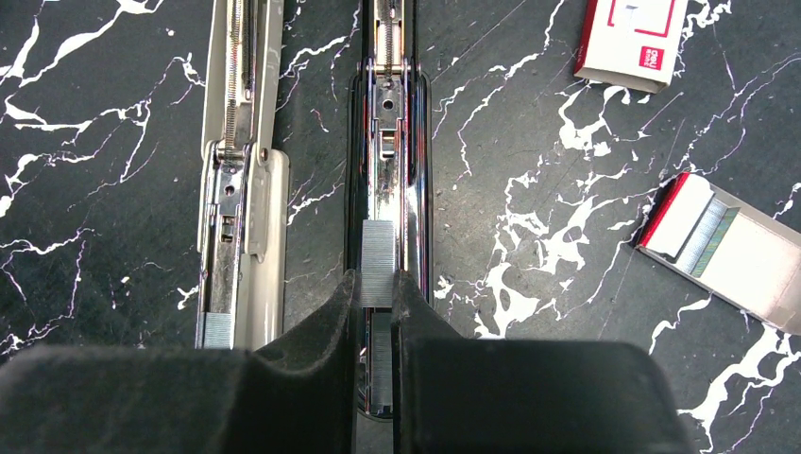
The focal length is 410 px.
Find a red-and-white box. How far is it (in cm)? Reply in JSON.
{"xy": [632, 27], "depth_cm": 17.8}
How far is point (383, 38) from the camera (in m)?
0.173
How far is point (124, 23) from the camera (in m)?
0.194
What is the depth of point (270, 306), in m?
0.182
